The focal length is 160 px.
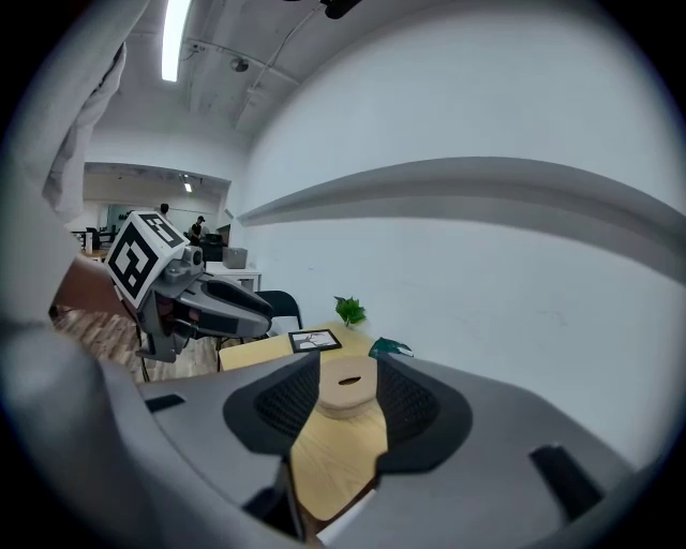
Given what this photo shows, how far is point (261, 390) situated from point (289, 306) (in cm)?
125.7

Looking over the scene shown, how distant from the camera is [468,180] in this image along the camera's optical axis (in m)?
0.483

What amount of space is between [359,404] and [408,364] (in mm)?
380

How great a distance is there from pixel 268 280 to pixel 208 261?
1954 millimetres

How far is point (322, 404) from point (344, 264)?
698mm

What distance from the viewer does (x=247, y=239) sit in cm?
244.0

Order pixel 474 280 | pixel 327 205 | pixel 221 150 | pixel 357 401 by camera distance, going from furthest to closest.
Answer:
pixel 221 150 → pixel 327 205 → pixel 474 280 → pixel 357 401

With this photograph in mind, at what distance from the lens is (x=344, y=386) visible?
15.25 inches

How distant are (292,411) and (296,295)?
4.175 ft

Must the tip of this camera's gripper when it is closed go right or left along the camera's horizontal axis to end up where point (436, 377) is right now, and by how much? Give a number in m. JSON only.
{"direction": "right", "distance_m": 0.052}

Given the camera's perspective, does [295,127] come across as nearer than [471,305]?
No

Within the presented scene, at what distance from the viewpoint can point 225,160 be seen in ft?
7.494

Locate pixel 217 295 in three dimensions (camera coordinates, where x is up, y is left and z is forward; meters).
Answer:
(-0.029, 0.172, 0.182)

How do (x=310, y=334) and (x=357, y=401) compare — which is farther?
(x=310, y=334)

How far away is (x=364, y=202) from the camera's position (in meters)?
0.824

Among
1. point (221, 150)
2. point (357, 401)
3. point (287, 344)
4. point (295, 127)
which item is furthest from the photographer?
point (221, 150)

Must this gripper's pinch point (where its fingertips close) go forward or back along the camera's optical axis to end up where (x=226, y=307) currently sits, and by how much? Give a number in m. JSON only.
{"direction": "forward", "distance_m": 0.040}

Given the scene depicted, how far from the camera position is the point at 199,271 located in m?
0.167

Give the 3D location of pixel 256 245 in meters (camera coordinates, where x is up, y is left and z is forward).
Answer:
(0.394, 1.222, 2.040)

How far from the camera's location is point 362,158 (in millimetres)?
635

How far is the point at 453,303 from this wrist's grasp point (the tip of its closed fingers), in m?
0.605

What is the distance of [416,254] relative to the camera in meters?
0.646

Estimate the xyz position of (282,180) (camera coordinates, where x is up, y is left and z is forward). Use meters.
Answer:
(0.791, 0.538, 1.214)

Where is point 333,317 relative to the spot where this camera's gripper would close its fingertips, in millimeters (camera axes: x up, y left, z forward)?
(-220, 67, 871)

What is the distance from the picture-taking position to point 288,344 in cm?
65.5

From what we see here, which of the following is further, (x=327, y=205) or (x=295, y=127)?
(x=295, y=127)

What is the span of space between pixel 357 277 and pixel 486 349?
0.658 metres
